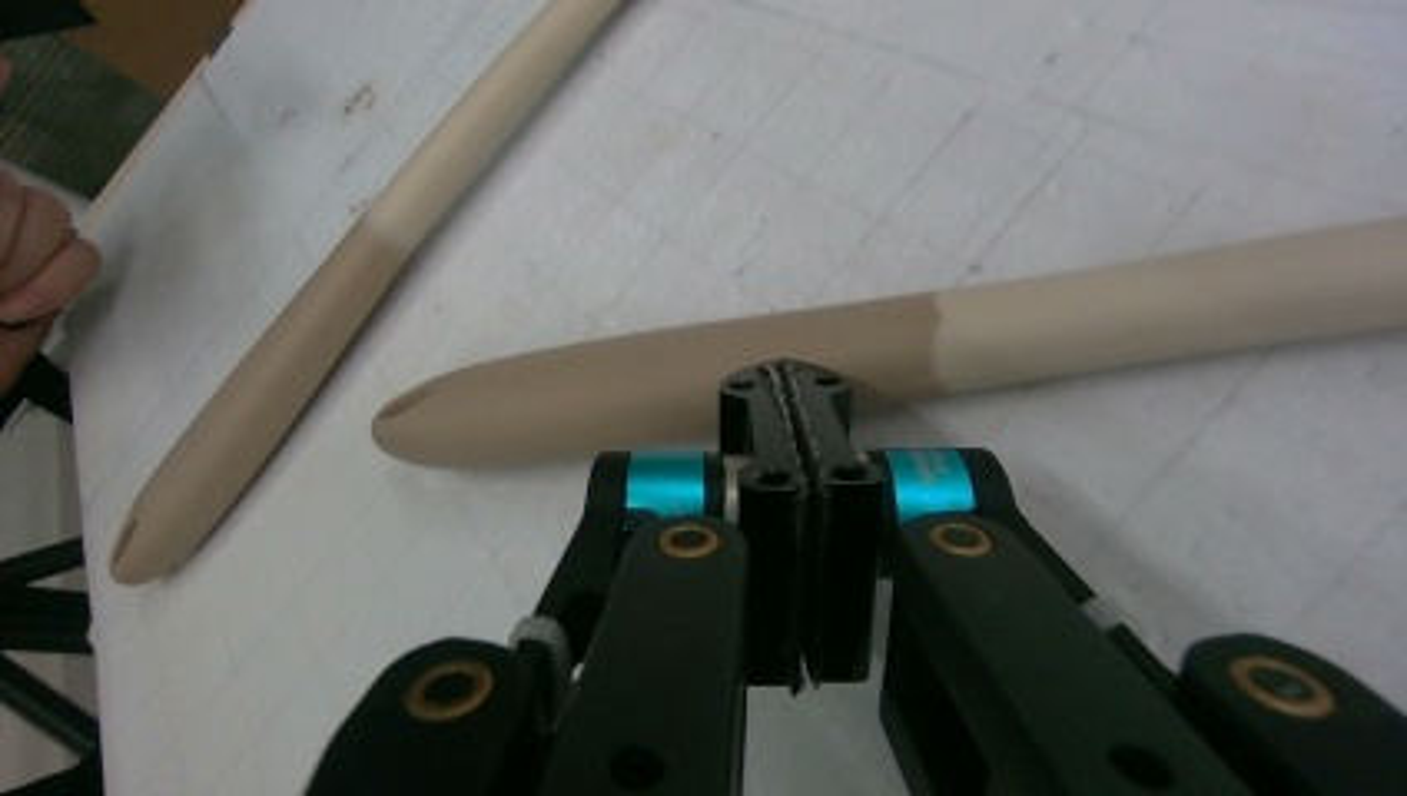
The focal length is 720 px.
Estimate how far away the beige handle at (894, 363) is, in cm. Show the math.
True span ≈ 1.6 cm
Edges: (884, 298), (901, 400)
Apparent span = √((901 - 884)² + (400 - 298)²) = 103 px
Depth = focal length · true span / apparent span = 720 · 1.6 / 103 = 11.2 cm
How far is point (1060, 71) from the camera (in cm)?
11.5
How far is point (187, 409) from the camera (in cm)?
23.2
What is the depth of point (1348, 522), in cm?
7.7
